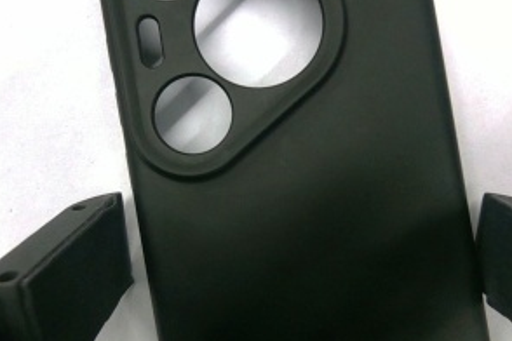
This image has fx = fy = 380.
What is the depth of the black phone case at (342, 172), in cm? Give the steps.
Real size ~ 7.9 cm
Endpoints: (137, 207), (457, 153)
Size in pixels = sqrt((457 - 137)**2 + (207 - 153)**2) = 325 px
Distance from the camera = focal length * real size / size in pixels = 380 * 7.9 / 325 = 9.2 cm
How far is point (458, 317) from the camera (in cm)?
9.0
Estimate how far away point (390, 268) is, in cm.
9.2
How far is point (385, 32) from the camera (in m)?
0.092
